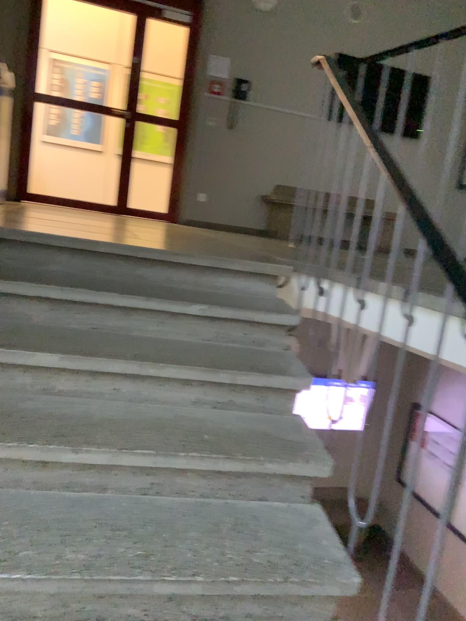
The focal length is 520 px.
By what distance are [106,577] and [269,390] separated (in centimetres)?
84

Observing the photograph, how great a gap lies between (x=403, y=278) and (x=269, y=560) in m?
1.26

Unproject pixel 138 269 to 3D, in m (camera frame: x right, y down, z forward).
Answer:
(-0.41, -0.15, 2.24)

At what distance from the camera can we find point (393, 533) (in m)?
1.24

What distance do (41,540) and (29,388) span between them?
1.84 ft

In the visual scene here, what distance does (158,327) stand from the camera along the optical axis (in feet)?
6.60

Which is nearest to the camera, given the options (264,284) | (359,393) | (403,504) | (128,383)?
(403,504)

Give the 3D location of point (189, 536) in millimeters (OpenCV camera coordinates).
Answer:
(-112, 609, 1355)

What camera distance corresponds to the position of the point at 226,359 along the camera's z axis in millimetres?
1888

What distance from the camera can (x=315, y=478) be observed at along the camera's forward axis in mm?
1508

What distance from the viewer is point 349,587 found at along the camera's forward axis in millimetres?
1306

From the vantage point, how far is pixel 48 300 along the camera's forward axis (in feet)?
6.51

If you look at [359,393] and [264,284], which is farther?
[264,284]

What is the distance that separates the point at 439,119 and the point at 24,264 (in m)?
1.72

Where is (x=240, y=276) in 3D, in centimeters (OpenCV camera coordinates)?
(4, -12, 234)

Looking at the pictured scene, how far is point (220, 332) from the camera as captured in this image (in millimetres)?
2051

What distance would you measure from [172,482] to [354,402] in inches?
23.3

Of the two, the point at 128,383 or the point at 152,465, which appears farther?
the point at 128,383

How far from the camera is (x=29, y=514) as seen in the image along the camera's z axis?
4.43 ft

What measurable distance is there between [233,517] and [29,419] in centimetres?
66

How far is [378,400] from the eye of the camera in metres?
1.27

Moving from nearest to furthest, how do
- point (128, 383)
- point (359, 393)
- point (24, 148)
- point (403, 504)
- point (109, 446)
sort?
1. point (403, 504)
2. point (109, 446)
3. point (359, 393)
4. point (128, 383)
5. point (24, 148)

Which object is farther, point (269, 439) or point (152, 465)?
point (269, 439)
